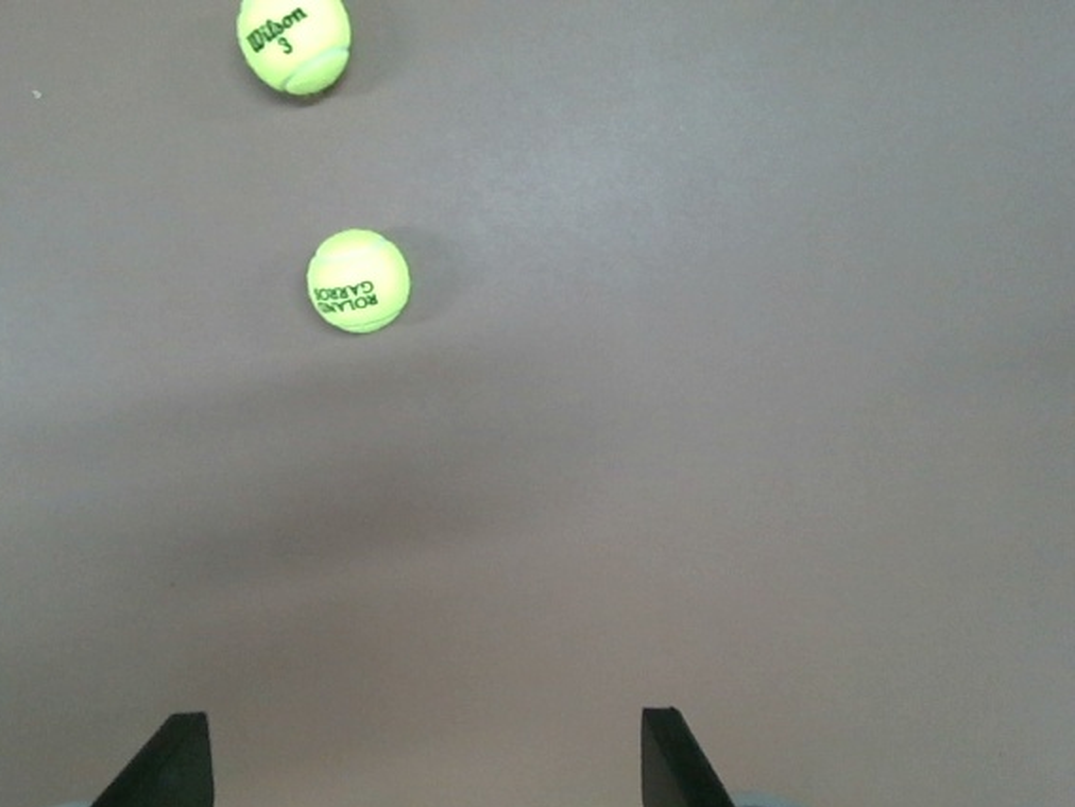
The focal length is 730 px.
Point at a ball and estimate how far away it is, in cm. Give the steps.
Location: (295, 42)
Edges: (240, 48), (348, 48)
Span in pixels = 348 − 240 = 108 px
Real span ≈ 6.5 cm
Distance = focal length × real span / span in pixels = 730 × 6.5 / 108 = 43.9 cm
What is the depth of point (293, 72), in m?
0.448
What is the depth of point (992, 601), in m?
0.599
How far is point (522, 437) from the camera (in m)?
0.558
